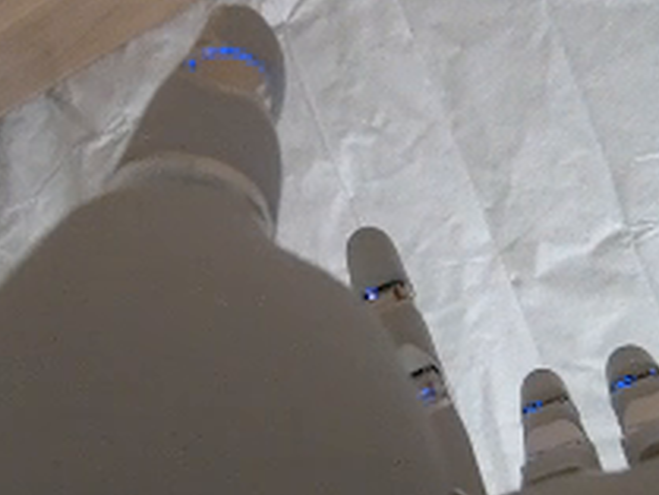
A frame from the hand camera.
**Please tell me the depth of the surface at column 297, row 61 as seen from the camera.**
about 69 cm

**Is the surface at column 376, row 96 less than 38 cm away from where the picture was taken?**
no

**How distant is the surface at column 528, row 89 from the surface at column 64, row 26?**
about 42 cm

**Give me the depth of the surface at column 64, row 26.**
about 66 cm

